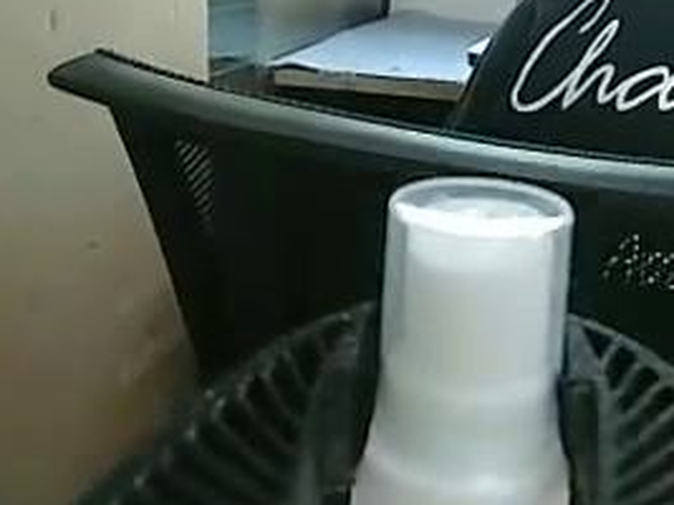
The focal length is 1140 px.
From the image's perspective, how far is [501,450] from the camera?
127 millimetres

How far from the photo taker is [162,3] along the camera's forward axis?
44.90 inches

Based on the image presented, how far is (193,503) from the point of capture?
0.10 m

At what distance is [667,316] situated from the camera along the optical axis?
0.47 metres

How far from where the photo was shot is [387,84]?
5.237 ft

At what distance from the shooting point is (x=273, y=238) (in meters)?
0.53
